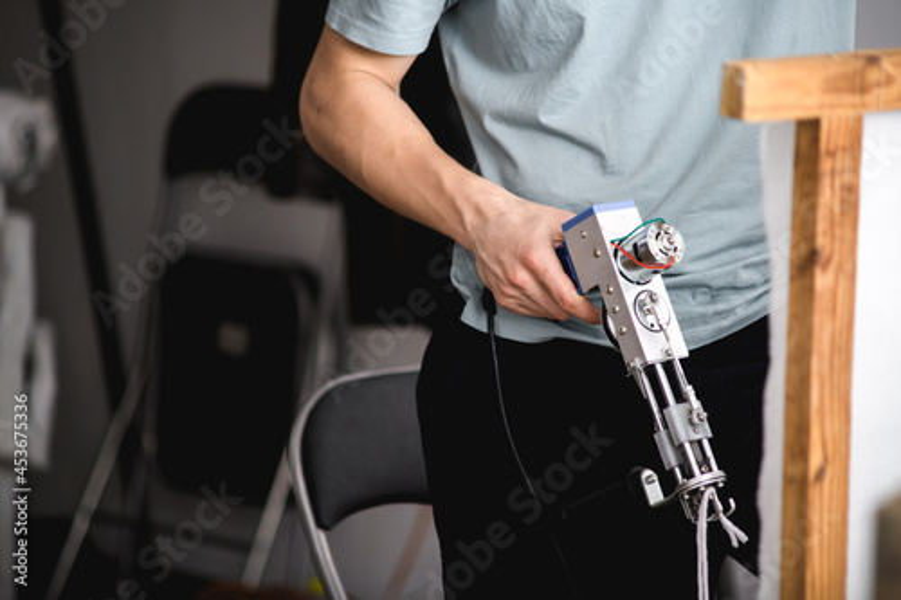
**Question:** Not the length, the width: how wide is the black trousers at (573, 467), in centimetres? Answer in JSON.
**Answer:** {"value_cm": 38.5}

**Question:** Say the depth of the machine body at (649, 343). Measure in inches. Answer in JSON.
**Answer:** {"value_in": 53.6}

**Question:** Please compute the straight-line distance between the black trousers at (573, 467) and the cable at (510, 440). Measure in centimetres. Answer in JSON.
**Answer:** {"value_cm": 8.2}

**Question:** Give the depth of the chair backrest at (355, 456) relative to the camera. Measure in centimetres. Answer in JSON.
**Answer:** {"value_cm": 230.3}

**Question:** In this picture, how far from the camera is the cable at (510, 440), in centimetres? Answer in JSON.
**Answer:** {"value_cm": 159.1}

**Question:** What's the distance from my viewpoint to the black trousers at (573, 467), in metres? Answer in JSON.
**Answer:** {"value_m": 1.599}

